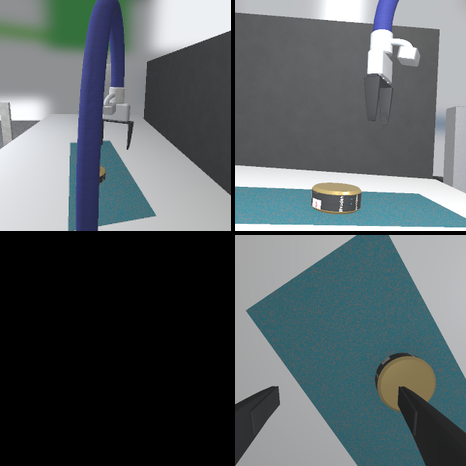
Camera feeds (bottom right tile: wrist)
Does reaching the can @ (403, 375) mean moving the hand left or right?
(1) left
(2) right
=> 2
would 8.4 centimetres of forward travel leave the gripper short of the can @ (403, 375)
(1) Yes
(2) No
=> 1
